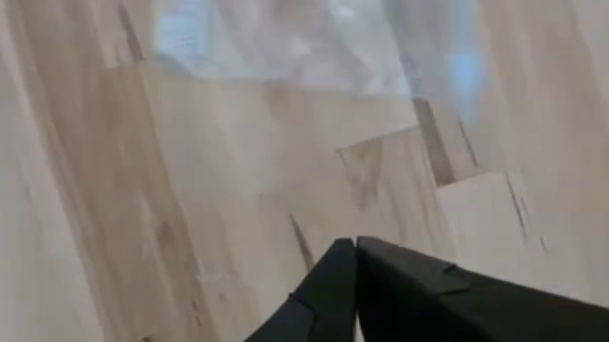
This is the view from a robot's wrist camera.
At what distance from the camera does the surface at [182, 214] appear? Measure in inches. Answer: 8.6 inches
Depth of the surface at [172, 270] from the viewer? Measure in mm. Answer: 218 millimeters
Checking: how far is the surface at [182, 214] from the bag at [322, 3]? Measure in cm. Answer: 12.0 centimeters
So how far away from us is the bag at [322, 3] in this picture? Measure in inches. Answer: 8.6 inches
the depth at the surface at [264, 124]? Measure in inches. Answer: 8.6 inches
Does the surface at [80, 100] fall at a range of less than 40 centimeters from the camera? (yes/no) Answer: yes
